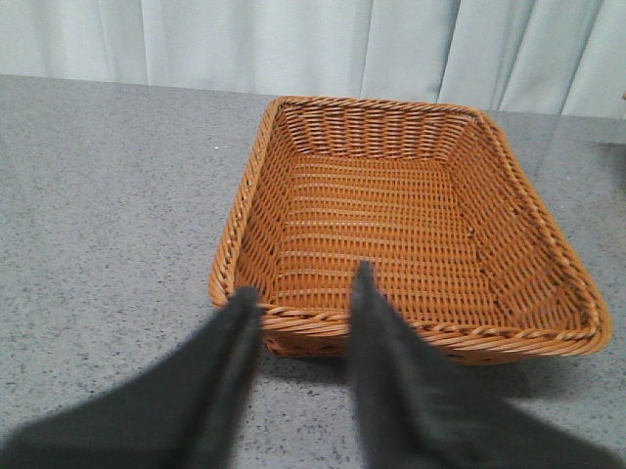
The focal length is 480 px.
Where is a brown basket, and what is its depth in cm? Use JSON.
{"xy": [411, 225], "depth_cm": 44.3}
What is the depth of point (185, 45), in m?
0.672
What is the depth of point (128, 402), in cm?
6.8
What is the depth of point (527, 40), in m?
0.661
